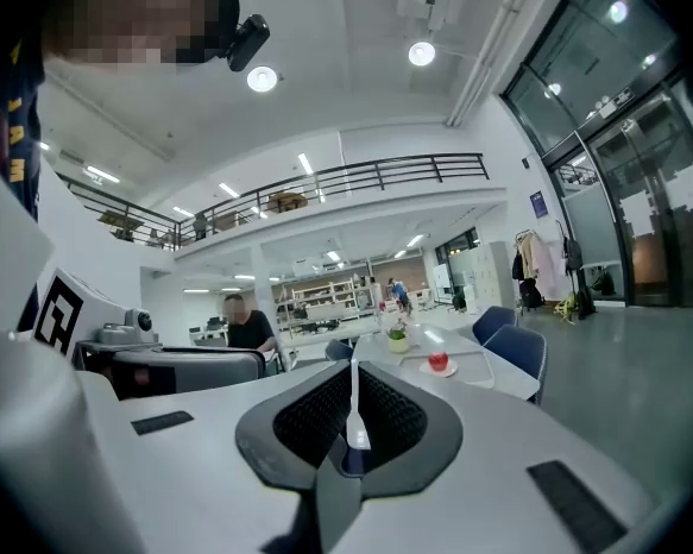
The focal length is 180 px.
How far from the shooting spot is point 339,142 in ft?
13.097

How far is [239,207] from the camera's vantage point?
370.5 centimetres

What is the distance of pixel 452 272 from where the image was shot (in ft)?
19.271

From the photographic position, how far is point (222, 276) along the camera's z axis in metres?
5.040

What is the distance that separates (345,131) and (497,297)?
17.634 feet

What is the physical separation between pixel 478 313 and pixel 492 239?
198.2 centimetres

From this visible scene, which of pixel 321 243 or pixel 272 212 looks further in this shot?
pixel 321 243

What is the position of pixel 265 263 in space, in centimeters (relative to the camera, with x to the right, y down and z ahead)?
(-157.9, -26.5, 335.1)

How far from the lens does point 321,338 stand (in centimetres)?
343.7

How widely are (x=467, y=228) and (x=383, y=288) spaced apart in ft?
12.928

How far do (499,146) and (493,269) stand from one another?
274.4 cm

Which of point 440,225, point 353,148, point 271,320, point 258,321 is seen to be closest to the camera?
point 258,321

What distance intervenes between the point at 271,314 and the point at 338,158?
470.4 cm

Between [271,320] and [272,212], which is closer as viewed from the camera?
[271,320]

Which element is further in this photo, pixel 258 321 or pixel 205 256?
pixel 205 256

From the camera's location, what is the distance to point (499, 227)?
3.365 metres

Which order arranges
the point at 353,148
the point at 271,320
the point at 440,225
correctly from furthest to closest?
the point at 440,225 > the point at 353,148 > the point at 271,320

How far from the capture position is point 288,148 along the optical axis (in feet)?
13.658

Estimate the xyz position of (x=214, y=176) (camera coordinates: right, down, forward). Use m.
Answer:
(-4.091, -3.087, 4.436)

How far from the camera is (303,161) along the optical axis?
15.514ft

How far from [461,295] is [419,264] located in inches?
101.65

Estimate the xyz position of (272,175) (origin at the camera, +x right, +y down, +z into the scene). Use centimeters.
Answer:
(-238.0, -325.4, 511.3)

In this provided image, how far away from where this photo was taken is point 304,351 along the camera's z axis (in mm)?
4086
